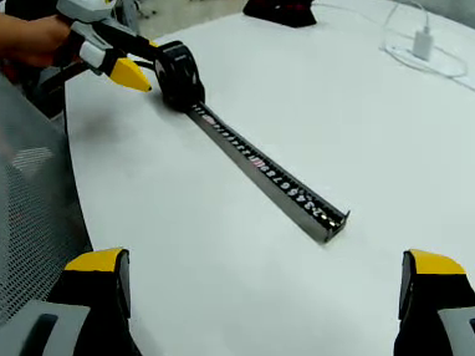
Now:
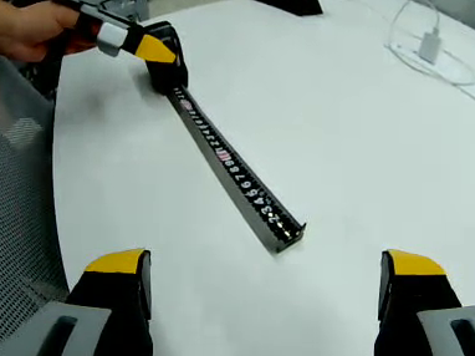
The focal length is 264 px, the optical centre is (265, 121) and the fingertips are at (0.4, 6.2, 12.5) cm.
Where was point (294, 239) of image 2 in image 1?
[339, 227]
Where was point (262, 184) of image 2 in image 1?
[301, 183]
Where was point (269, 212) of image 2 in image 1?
[312, 207]
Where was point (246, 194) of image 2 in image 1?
[288, 194]
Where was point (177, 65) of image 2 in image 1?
[192, 82]
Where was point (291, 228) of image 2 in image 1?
[335, 218]
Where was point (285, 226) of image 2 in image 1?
[329, 217]
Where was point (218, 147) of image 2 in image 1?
[250, 155]
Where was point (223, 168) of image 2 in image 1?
[260, 174]
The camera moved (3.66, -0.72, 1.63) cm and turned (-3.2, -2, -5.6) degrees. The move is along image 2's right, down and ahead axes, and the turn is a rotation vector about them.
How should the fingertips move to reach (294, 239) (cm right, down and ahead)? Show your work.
In image 1: (339, 227)
Lens distortion: too large to triangulate
Estimated depth ≈ 18.0 cm
Right of the camera ≈ 2.1 cm
Down from the camera ≈ 8.7 cm
From the fingertips = (right, down, depth) - fingertips = (2.1, 8.7, 18.0) - (0.4, 6.2, 12.5) = (1.7, 2.5, 5.5) cm
If I closed now, would that point be between the fingertips? no
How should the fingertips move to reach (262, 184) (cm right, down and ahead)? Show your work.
In image 1: (301, 183)
Lens distortion: small
Corrected for the turn = (301, 183) rotated by (3.2, 2, 5.6) degrees = (304, 172)
Disparity in x = 304 - 262 = 42 px
Pixels from centre = 304 - 265 = 39 px
Depth = (focal length * move right - pixels from centre * move ahead) / disparity = (264 * 3.66 - 39 * 1.63) / 42 = (966.24 - 63.57) / 42 = 902.67 / 42 = 21.5 cm
Right of the camera = (x - centre x) * depth / focal length = (262 - 265) * 21.5 / 264 = -0.2 cm
Down from the camera = (y - centre y) * depth / focal length = (184 - 121) * 21.5 / 264 = 5.1 cm
From the fingertips = (right, down, depth) - fingertips = (-0.2, 5.1, 21.5) - (0.4, 6.2, 12.5) = (-0.6, -1.1, 9.0) cm
If I closed now, would that point be between the fingertips? no
